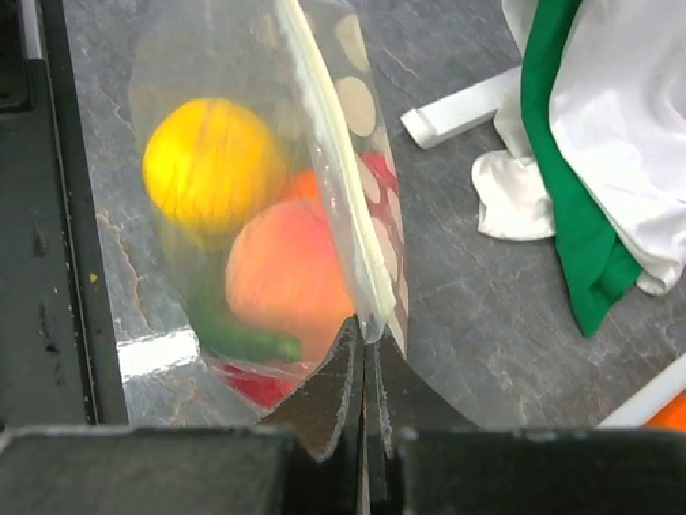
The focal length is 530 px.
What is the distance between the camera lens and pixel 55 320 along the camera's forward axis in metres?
0.347

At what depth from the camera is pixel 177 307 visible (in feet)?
1.190

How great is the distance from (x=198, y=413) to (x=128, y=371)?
0.051 m

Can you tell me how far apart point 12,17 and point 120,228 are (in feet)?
0.664

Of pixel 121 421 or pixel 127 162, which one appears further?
pixel 127 162

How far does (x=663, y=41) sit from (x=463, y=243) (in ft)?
0.668

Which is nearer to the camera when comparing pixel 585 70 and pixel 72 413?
pixel 72 413

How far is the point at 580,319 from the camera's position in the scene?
39.8 cm

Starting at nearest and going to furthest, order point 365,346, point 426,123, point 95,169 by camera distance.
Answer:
1. point 365,346
2. point 95,169
3. point 426,123

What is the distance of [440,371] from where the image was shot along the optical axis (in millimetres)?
373

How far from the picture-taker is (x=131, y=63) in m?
0.440

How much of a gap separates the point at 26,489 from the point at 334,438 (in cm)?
4.3

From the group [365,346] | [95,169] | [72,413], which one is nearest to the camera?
[365,346]

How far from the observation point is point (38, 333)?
342mm

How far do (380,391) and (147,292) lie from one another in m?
0.303

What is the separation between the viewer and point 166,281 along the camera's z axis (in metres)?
0.368

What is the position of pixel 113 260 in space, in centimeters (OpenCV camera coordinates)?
(-15.5, 0.2, 36.9)

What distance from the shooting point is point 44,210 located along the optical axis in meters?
0.376

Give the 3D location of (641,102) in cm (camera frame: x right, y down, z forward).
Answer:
(24.1, -12.5, 41.3)

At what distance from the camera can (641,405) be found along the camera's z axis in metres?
0.271

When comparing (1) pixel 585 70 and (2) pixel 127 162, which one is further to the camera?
(2) pixel 127 162

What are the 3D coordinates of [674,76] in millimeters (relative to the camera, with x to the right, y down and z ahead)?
(255, -139, 392)

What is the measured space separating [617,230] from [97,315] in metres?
0.379
